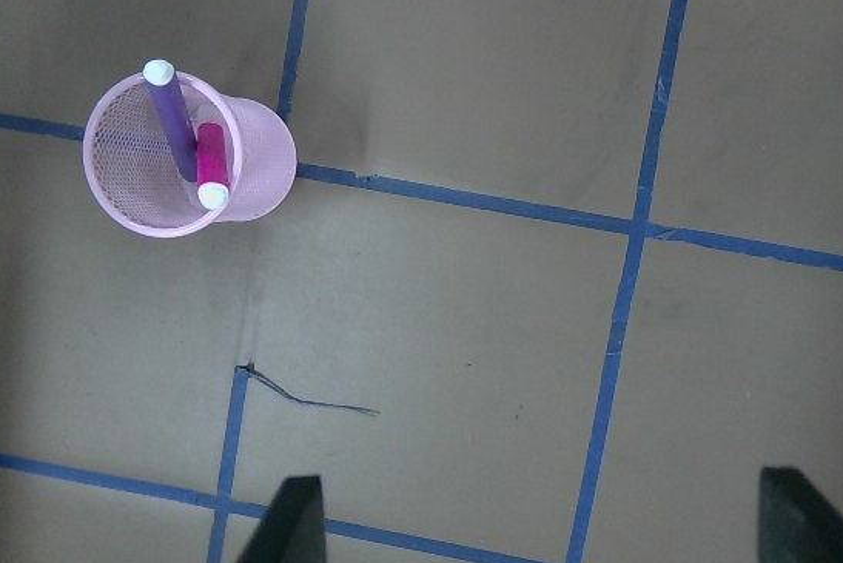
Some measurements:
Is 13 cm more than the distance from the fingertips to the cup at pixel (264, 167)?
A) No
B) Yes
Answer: A
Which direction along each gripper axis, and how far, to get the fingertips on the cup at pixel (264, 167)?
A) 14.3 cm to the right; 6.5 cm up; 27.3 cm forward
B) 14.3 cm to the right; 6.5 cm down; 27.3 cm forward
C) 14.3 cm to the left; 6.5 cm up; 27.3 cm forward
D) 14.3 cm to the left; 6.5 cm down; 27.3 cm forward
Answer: C
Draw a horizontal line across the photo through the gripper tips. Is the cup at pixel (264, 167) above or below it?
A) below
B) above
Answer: B
